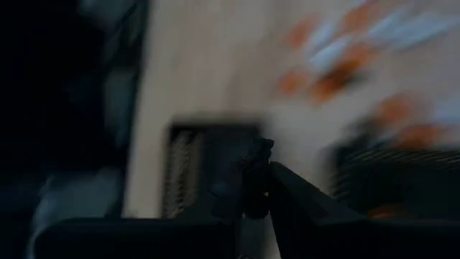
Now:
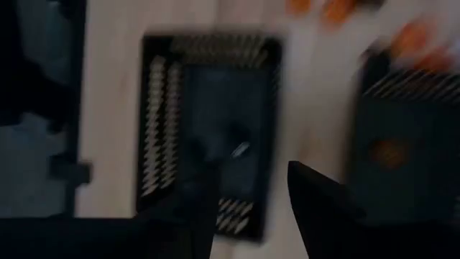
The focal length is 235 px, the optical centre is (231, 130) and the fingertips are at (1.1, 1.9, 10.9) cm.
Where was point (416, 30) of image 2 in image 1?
[395, 107]
